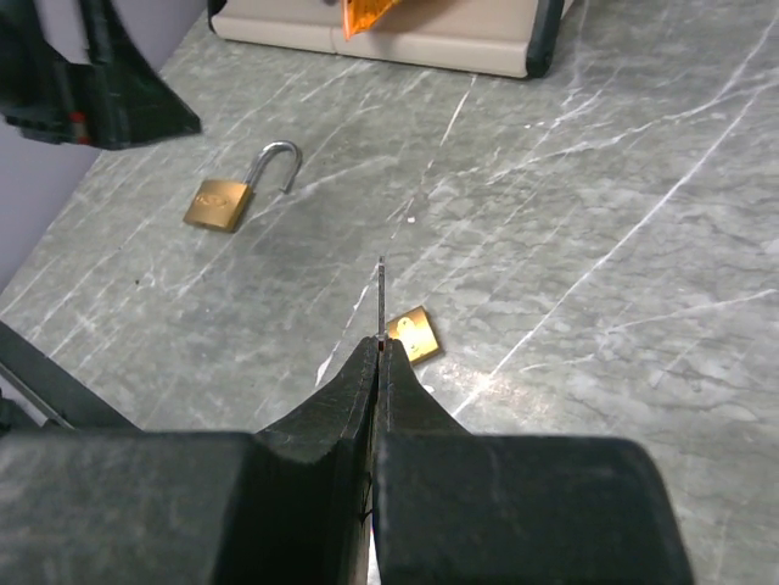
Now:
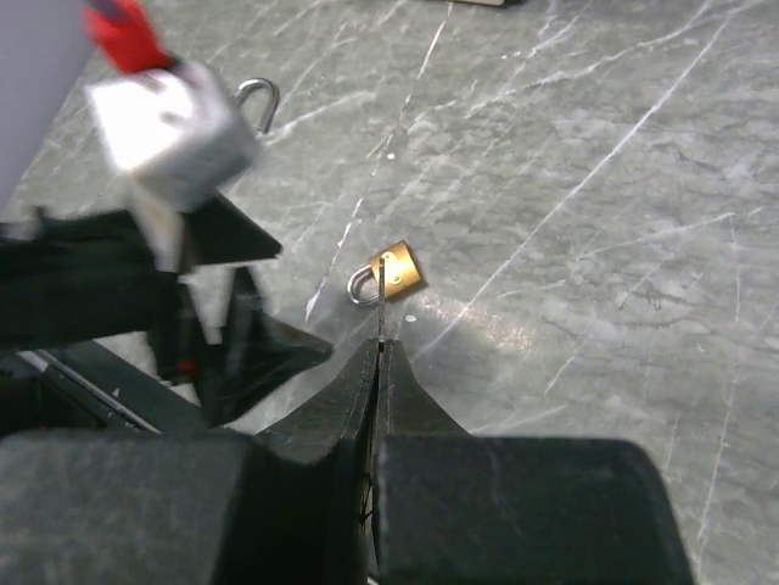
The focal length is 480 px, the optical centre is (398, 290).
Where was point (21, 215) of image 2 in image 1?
[42, 264]
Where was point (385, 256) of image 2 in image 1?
[402, 322]
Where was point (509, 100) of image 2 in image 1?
[532, 168]
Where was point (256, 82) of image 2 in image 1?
[280, 144]
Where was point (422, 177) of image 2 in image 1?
[443, 242]
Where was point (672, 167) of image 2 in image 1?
[705, 240]
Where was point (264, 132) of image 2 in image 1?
[286, 192]
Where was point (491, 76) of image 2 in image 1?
[514, 144]
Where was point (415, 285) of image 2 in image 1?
[433, 354]
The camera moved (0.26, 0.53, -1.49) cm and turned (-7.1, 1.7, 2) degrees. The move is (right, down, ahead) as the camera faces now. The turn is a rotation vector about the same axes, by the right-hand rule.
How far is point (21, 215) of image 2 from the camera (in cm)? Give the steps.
In image 1: (42, 264)
Lens distortion: small
With the camera's turn undone = (42, 264) rotated by (7.1, -1.7, -2) degrees = (13, 216)
Parallax in x = 13 − 21 = -8 px, too small to triangulate
Estimated depth ≈ 58.9 cm
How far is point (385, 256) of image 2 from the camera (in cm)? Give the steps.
In image 1: (402, 322)
Lens distortion: small
With the camera's turn undone = (402, 322) rotated by (7.1, -1.7, -2) degrees = (388, 263)
Parallax in y = 263 − 256 = 7 px, too small to triangulate
Estimated depth ≈ 36.1 cm
